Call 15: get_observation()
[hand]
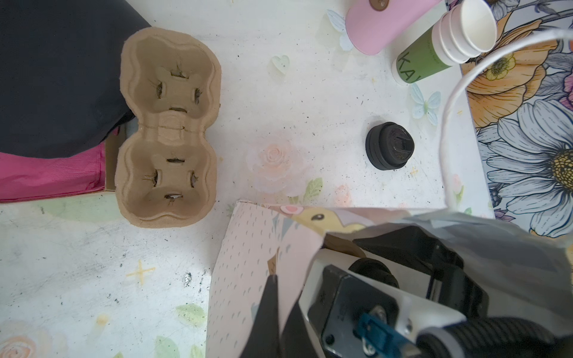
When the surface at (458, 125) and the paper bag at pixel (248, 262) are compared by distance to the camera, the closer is the paper bag at pixel (248, 262).
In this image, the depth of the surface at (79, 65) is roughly 223 mm.
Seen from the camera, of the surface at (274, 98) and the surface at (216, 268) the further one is the surface at (274, 98).
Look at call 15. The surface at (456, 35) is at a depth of 323 mm.
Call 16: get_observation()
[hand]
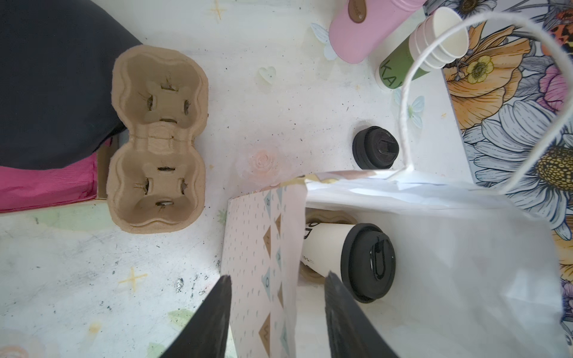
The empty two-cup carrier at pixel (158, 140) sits 247 mm from the camera.
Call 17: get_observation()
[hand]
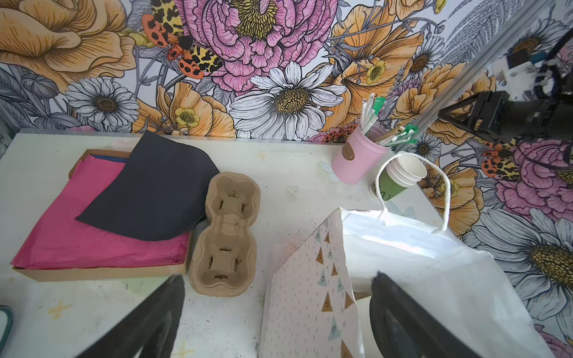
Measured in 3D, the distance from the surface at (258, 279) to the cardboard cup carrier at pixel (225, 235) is 107 mm.
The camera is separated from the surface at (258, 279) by 391 mm.
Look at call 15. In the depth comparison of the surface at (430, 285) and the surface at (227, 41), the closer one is the surface at (430, 285).
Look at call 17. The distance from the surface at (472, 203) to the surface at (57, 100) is 1167 mm.
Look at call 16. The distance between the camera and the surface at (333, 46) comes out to 438 mm.
